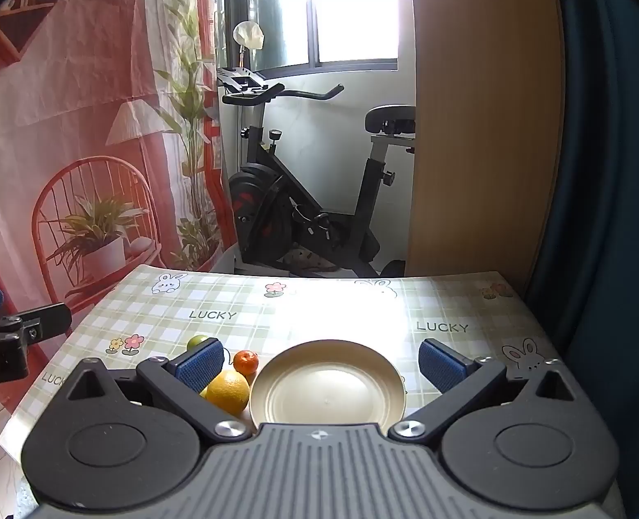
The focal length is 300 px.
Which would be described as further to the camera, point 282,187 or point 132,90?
point 282,187

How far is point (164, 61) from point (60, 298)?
0.790 metres

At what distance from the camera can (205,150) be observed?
1.120 metres

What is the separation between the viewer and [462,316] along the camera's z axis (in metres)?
0.493

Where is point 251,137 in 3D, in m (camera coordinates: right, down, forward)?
(-0.294, -0.536, 1.250)

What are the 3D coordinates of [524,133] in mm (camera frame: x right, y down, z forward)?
(390, -242, 453)

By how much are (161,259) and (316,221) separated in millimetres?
527

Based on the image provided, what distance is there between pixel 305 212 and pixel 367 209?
224 millimetres

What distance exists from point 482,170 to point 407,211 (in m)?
0.801

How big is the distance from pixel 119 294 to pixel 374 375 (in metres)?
0.576

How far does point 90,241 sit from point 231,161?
94.0cm

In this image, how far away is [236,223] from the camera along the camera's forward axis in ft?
4.860

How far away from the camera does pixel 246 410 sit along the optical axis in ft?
1.174

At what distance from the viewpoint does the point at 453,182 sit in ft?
1.924

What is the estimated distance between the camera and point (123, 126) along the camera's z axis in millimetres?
683

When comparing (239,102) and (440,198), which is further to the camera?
(239,102)

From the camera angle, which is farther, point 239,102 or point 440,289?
point 239,102

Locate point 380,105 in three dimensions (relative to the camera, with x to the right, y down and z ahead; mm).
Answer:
(257, -646, 1153)

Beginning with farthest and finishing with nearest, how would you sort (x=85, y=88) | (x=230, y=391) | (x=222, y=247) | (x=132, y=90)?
(x=222, y=247) → (x=132, y=90) → (x=85, y=88) → (x=230, y=391)

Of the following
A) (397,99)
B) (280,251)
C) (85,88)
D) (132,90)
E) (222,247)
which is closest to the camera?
(85,88)

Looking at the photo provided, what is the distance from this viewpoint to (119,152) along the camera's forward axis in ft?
2.276

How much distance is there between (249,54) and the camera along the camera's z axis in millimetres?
1469

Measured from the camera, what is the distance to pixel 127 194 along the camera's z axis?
74.3 cm
